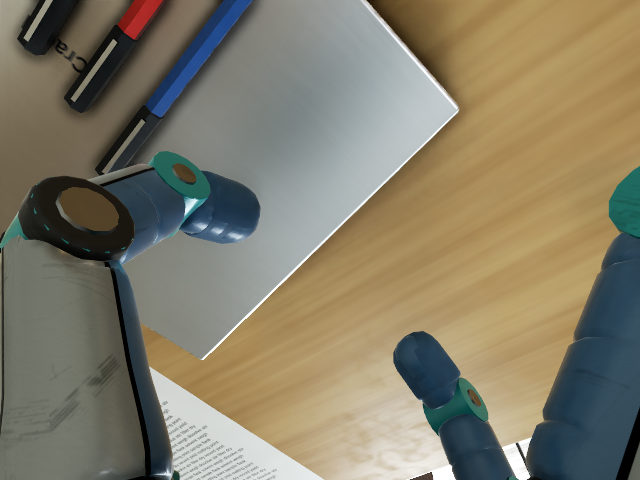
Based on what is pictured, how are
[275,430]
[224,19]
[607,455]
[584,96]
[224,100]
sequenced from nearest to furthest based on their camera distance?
[607,455], [224,19], [224,100], [584,96], [275,430]

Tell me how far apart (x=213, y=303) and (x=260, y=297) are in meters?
0.03

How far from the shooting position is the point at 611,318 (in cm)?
4.7

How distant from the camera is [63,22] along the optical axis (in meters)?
0.19

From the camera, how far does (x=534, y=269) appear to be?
0.30 meters

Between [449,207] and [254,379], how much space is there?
0.23 m

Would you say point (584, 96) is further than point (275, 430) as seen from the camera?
No

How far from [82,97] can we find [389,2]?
0.16 metres

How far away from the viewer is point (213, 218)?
9.4 centimetres

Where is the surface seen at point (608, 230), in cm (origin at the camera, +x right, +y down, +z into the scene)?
(19.0, -0.6, 27.7)

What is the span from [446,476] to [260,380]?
1738 millimetres

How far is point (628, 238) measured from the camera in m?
0.05

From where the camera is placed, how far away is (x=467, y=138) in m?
0.25

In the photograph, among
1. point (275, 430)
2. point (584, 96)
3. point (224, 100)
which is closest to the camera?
point (224, 100)

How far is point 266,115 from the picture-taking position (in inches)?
8.50

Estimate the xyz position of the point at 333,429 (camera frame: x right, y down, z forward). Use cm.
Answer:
(1.3, 18.2, 40.6)

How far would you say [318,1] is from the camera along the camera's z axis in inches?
7.66

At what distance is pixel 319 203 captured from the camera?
238 millimetres

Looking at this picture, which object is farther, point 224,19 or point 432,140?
point 432,140

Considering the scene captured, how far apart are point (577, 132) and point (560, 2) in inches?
2.83

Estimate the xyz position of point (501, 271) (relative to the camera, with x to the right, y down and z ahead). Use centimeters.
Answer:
(12.8, 2.2, 29.9)

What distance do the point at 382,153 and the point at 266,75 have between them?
0.236ft

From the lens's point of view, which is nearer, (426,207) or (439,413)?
(439,413)
